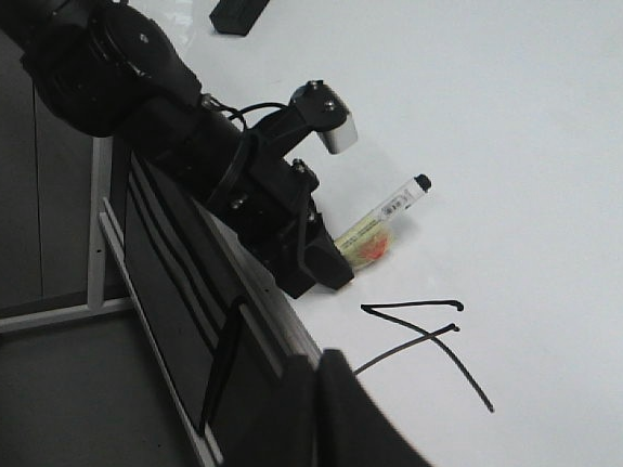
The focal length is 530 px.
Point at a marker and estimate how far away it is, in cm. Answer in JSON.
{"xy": [365, 243], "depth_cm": 42.3}
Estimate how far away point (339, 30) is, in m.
0.580
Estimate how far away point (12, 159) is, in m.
1.000
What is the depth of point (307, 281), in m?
0.348
